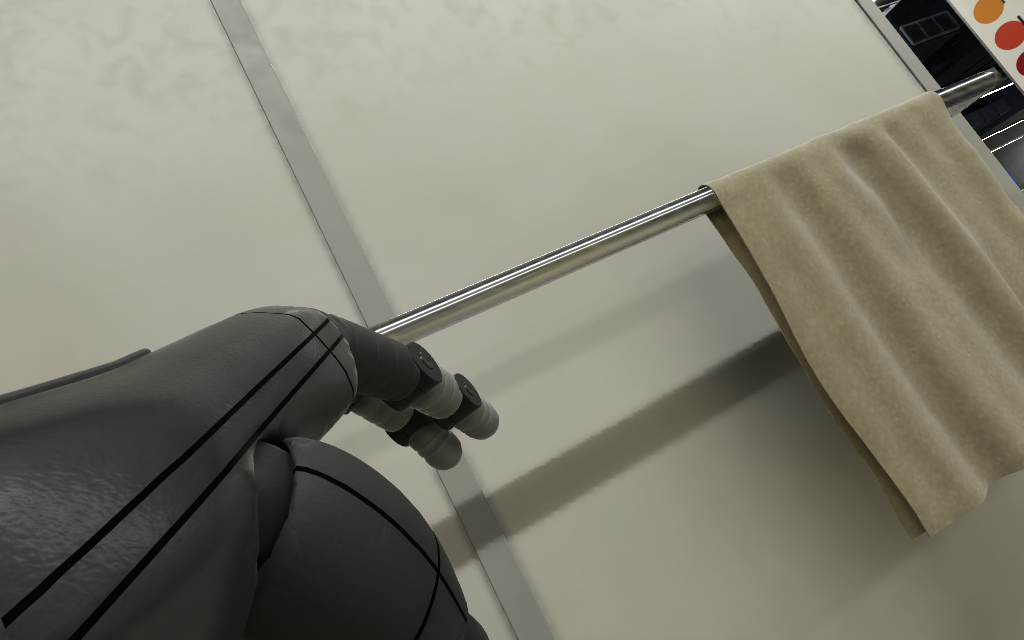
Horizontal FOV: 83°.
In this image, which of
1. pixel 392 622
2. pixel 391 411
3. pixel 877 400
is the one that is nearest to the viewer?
pixel 392 622

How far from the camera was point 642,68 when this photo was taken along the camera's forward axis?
24.43 inches

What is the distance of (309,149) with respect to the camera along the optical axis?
1.656ft

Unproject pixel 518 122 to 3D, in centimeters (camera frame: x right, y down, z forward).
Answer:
(0.6, -19.1, 56.4)

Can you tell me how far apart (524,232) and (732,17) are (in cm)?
39.5

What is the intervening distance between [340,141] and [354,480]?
49.4cm

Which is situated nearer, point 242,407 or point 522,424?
point 242,407

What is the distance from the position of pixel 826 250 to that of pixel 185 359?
1.560 ft

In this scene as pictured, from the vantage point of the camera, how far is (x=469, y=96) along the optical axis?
0.562 m

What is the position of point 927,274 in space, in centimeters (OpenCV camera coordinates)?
(32.8, -3.6, 46.0)

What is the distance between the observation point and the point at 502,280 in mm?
384

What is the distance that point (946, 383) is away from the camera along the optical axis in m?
0.426

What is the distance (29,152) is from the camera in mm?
457

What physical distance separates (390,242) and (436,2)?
27.5cm

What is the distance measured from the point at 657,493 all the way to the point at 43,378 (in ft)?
1.511

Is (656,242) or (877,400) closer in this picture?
(877,400)

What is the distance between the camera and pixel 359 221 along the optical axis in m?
0.496

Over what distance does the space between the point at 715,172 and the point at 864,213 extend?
0.538ft

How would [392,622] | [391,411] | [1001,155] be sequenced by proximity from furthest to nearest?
[1001,155]
[391,411]
[392,622]

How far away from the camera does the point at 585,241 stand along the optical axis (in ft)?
1.341

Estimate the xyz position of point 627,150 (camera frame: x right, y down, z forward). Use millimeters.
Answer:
(115, -169, 580)

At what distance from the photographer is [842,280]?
44.5cm
